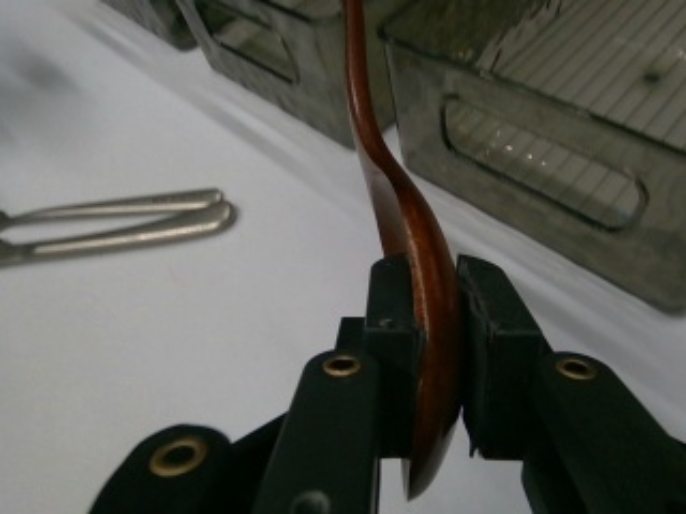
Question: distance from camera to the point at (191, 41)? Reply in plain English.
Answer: The estimated depth of the point at (191, 41) from the camera is 34.7 centimetres.

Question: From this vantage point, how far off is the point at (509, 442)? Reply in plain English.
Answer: From the viewpoint of this photo, the point at (509, 442) is 7.2 centimetres away.

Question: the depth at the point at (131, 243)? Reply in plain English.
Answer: Measured from the camera, the point at (131, 243) is 25.2 centimetres away.

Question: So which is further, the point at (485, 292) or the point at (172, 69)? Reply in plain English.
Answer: Of the point at (485, 292) and the point at (172, 69), the more remote from the camera is the point at (172, 69).

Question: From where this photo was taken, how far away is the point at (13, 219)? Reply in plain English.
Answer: From the viewpoint of this photo, the point at (13, 219) is 28.5 centimetres away.

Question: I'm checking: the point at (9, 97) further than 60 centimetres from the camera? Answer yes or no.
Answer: no

